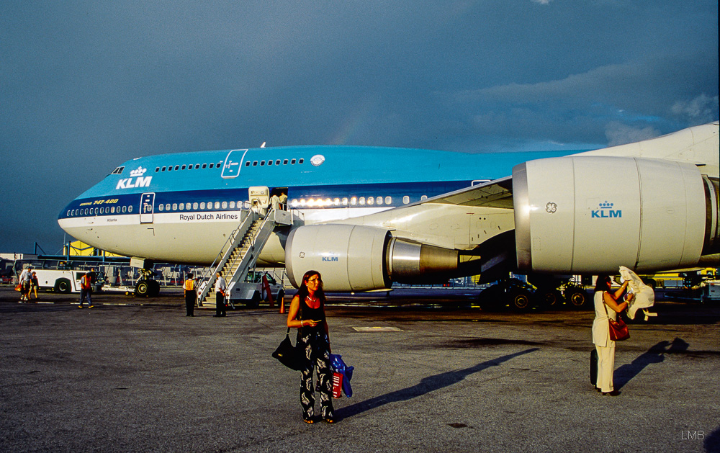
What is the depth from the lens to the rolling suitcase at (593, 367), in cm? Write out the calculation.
Opposite edges: (593, 349), (593, 385)
True size parallel to the image plane ≈ 38.7 cm
Apparent size = 385 - 349 = 36 px
Focal length ≈ 490 px
Distance from the camera = focal length * true size / apparent size = 490 * 38.7 / 36 = 526.8 cm
